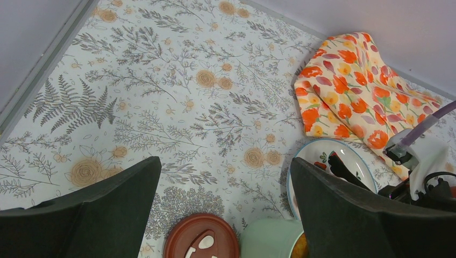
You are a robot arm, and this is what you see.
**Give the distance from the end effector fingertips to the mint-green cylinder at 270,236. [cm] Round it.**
20 cm

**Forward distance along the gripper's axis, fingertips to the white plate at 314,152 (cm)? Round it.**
19 cm

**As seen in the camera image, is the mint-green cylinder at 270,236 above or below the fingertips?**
below

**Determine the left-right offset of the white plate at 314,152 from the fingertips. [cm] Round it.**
right by 17 cm

